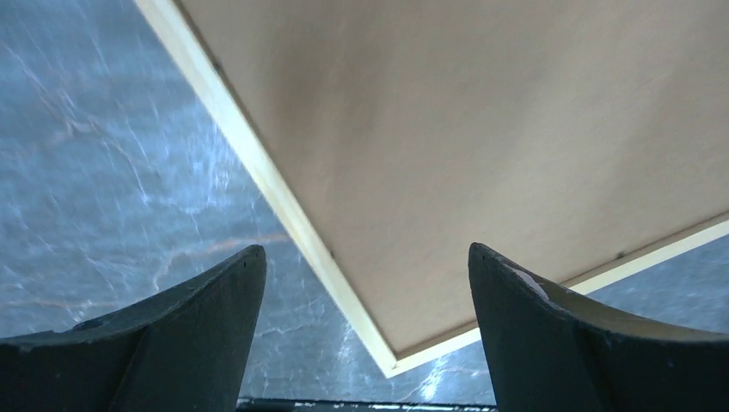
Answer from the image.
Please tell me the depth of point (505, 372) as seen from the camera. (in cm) I'd estimate 10.9 cm.
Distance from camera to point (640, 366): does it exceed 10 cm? No
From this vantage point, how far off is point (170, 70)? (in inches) Looks like 7.7 in.
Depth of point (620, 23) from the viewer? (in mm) I'd estimate 215 mm.
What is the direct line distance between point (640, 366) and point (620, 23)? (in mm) roughly 233 mm
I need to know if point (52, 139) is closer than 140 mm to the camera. No
